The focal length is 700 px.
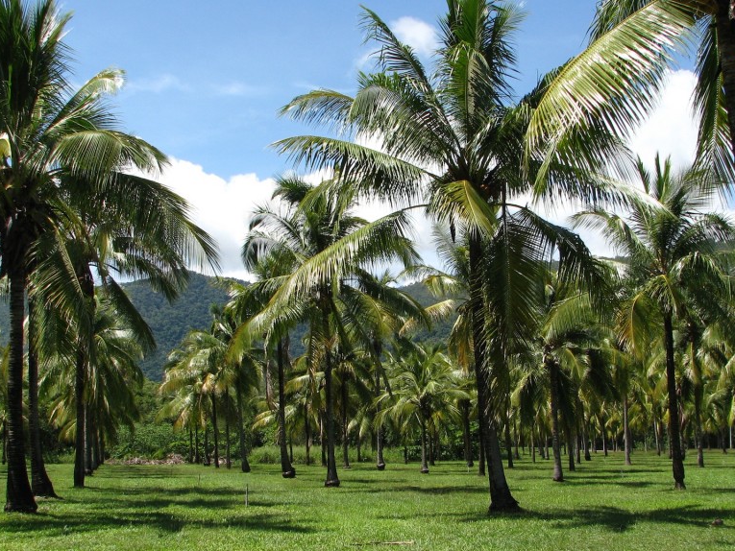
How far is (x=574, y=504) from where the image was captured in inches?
663

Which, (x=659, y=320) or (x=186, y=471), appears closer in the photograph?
(x=659, y=320)

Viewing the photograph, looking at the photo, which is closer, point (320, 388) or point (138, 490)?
point (138, 490)

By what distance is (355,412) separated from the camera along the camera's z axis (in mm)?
49962

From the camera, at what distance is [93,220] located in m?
14.3

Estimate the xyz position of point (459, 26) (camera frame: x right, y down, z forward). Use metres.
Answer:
(1.79, -4.85, 13.65)

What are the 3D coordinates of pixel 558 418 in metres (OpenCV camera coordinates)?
(8.04, 6.00, 29.54)

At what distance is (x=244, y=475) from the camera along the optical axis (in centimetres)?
3408

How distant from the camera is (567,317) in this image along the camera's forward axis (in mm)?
17739

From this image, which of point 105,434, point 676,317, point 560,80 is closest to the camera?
point 560,80

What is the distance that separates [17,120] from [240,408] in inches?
1053

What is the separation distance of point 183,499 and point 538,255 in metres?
12.2

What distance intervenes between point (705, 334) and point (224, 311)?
66.7ft

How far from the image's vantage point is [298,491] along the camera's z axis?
22114mm

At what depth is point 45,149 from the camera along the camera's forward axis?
505 inches

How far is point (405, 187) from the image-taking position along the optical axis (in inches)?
562

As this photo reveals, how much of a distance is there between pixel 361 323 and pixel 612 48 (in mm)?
17770

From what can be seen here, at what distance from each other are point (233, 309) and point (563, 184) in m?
15.8

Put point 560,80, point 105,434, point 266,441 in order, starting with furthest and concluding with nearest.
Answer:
point 266,441, point 105,434, point 560,80

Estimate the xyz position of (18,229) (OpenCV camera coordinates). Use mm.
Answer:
(-6509, -851, 12987)

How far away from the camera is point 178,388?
46558 mm

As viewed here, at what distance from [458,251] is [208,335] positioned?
22088mm

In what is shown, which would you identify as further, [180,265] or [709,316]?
[709,316]
